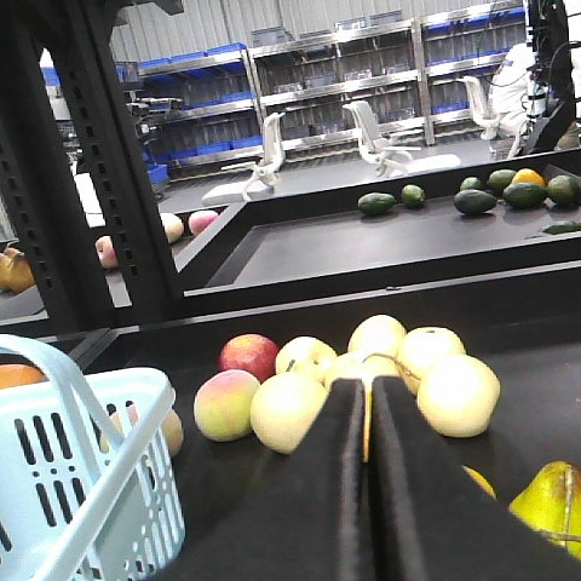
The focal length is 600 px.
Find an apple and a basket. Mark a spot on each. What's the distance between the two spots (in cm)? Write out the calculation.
Apple: at (224, 396), depth ≈ 65.6 cm
Basket: at (44, 456), depth ≈ 53.6 cm
Difference in the image plane ≈ 13.4 cm
Depth difference = 65.6 - 53.6 = 12.0 cm
Distance = √(difference in the image plane² + depth difference²) = √(13.4² + 12.0²) = 18.0 cm
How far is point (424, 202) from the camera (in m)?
1.580
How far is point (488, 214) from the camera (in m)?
1.370
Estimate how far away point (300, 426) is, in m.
0.593
